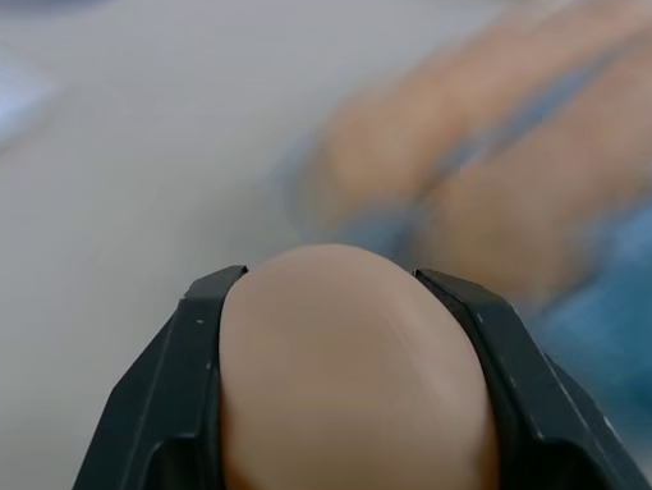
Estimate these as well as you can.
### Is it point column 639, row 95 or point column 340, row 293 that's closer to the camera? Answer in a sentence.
Of point column 639, row 95 and point column 340, row 293, nearest the camera position is point column 340, row 293.

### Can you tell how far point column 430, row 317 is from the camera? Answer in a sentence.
The estimated depth of point column 430, row 317 from the camera is 68 mm.

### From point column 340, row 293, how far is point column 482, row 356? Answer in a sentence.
The straight-line distance between point column 340, row 293 and point column 482, row 356 is 20 mm.

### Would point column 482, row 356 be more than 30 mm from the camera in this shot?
Yes.

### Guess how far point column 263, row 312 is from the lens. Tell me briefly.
The scene depth at point column 263, row 312 is 69 mm.

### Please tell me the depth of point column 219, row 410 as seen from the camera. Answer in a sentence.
Seen from the camera, point column 219, row 410 lies at a depth of 63 mm.

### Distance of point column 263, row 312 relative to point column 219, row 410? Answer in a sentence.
The actual distance between point column 219, row 410 and point column 263, row 312 is close to 14 mm.

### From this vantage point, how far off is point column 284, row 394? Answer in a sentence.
Relative to the camera, point column 284, row 394 sits at a depth of 61 mm.

